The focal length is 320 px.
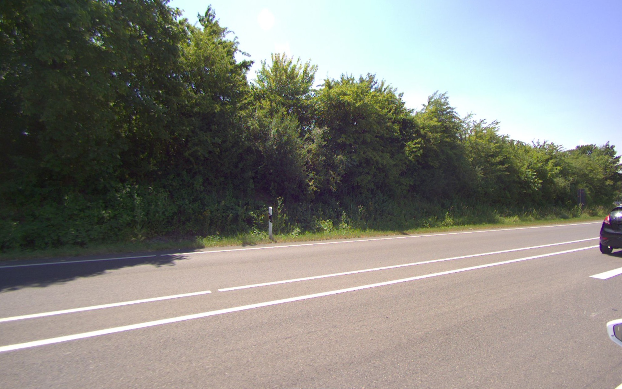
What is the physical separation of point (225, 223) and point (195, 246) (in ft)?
10.5

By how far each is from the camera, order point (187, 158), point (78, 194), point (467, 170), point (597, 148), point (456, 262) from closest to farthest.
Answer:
point (456, 262) < point (78, 194) < point (187, 158) < point (467, 170) < point (597, 148)

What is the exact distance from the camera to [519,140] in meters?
29.1

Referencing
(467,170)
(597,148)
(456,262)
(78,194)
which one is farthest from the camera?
(597,148)

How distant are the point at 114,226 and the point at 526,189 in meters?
30.7

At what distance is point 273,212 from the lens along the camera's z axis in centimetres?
1266

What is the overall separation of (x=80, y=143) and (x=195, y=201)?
408 centimetres

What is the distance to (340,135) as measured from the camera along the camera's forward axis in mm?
17245

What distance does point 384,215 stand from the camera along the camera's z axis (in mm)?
16437

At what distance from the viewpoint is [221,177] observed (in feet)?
47.2

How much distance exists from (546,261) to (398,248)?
3456mm

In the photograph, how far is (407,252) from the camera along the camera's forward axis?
28.2 feet

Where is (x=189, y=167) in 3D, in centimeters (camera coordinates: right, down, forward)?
(-530, -121, 1362)

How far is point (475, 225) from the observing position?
16456mm

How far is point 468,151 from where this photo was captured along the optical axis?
1053 inches

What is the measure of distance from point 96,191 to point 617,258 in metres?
16.0

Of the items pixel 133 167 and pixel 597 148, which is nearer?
pixel 133 167

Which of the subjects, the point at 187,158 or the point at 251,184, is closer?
the point at 187,158

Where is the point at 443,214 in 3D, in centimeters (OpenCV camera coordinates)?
(800, 104, 1953)

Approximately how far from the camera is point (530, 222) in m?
19.6

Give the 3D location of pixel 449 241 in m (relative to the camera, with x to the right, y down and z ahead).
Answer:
(4.64, 1.44, 10.84)

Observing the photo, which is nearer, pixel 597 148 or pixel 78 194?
pixel 78 194

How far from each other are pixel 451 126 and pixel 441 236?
1272 centimetres
